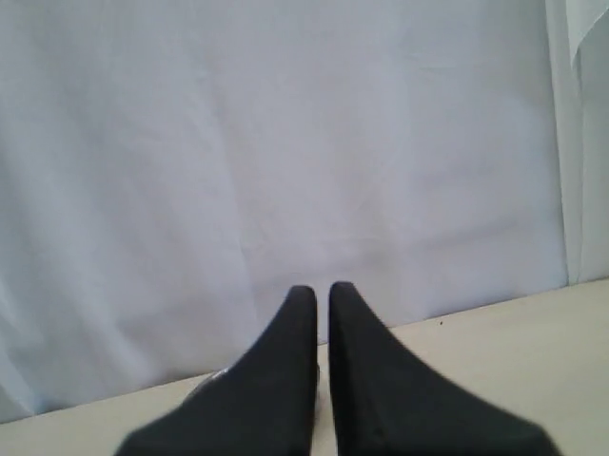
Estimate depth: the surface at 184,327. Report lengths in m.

0.738 meters or so.

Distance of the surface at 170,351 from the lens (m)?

The camera is 0.750 meters from the surface at 170,351.

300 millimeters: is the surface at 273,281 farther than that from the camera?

Yep

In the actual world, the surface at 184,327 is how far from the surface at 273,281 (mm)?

Roughly 162 millimeters.

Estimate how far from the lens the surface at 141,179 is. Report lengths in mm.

Somewhere near 679 millimeters.

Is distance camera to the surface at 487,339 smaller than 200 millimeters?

Nope

